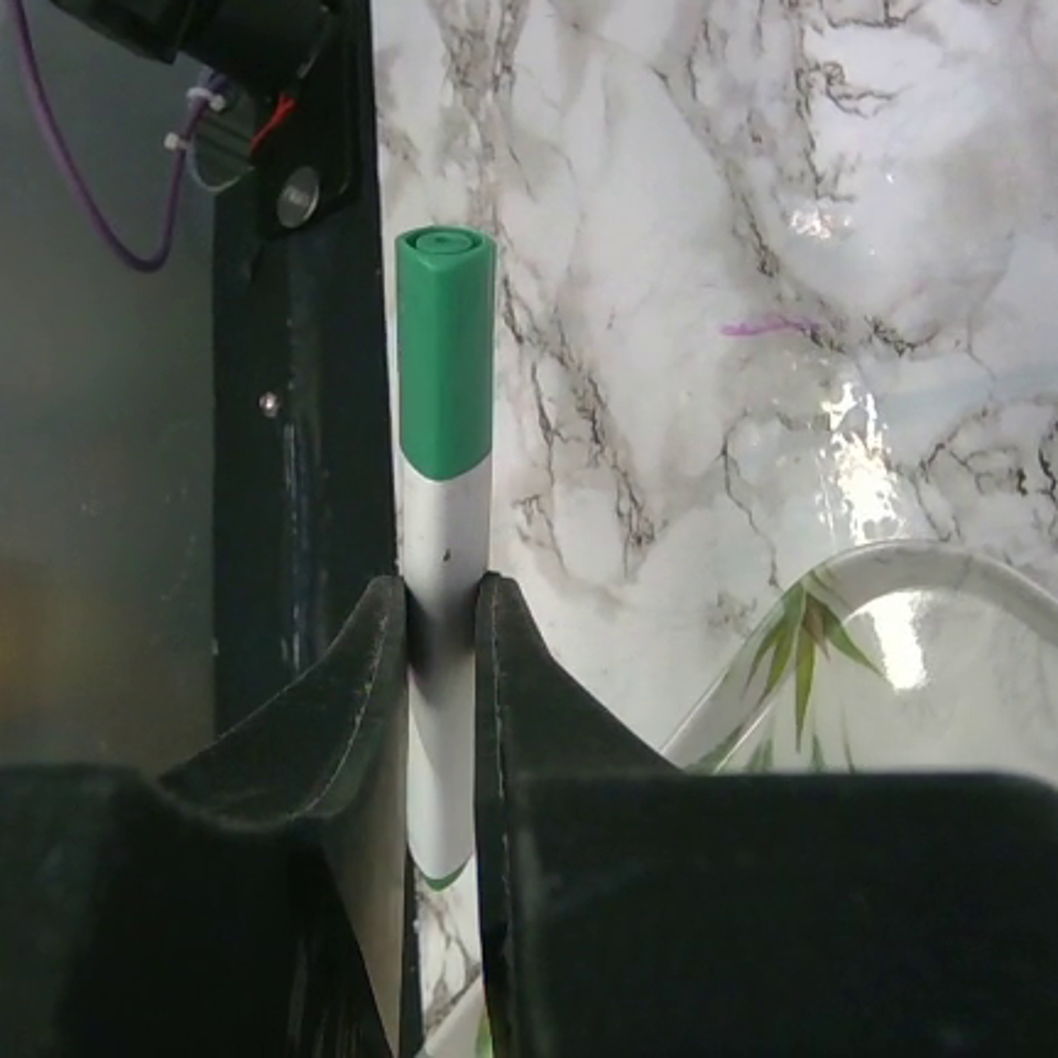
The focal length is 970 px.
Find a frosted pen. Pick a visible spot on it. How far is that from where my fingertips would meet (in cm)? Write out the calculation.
Where the fingertips would meet: pixel (449, 603), depth ≈ 14.9 cm
Frosted pen: pixel (442, 263), depth ≈ 11.2 cm
Forward = object depth - fingertip depth = 11.2 - 14.9 = -3.7 cm
Right of the fingertips ≈ 0.1 cm
Down from the fingertips ≈ -4.4 cm
Distance = √(forward² + right² + down²) = √((-3.7)² + 0.1² + (-4.4)²) = 5.7 cm
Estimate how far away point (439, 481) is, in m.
0.128
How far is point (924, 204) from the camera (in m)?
0.276
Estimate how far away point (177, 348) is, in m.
0.524
